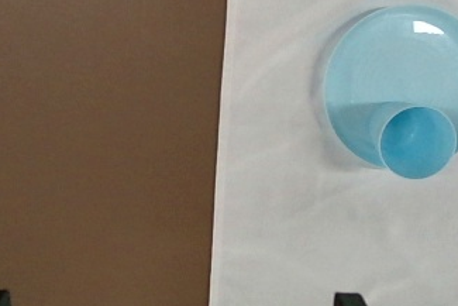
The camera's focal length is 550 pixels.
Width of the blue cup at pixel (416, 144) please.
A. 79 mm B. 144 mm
A
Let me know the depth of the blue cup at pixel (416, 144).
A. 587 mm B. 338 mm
A
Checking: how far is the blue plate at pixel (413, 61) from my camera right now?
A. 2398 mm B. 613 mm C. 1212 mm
B
